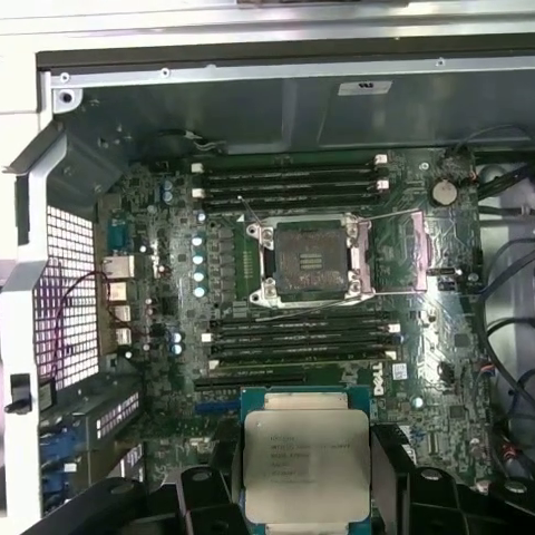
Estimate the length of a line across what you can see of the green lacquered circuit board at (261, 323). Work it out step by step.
Actual size ~ 28.0 cm
Endpoints: (129, 329), (469, 315)
Size in pixels = sqrt((469 - 129)**2 + (329 - 315)**2) = 340 px
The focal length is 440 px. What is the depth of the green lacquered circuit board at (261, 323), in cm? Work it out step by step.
Depth = focal length * actual size / size in pixels = 440 * 28.0 / 340 = 36.2 cm
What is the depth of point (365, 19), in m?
0.395
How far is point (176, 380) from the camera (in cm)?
36.1
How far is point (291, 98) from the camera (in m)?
0.256
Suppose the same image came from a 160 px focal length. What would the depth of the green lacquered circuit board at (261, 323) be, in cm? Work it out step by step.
Depth = focal length * actual size / size in pixels = 160 * 28.0 / 340 = 13.2 cm
